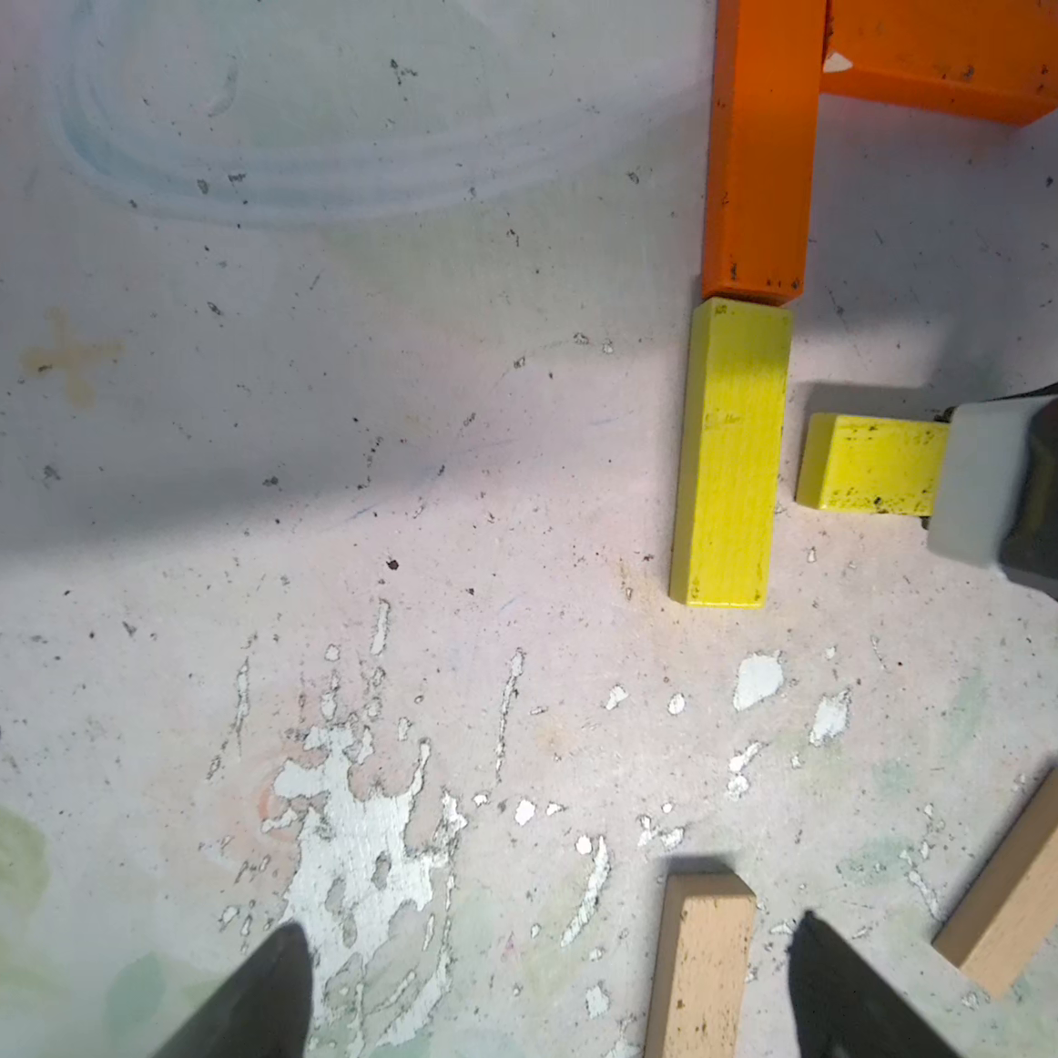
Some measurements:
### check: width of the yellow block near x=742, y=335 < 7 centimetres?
yes

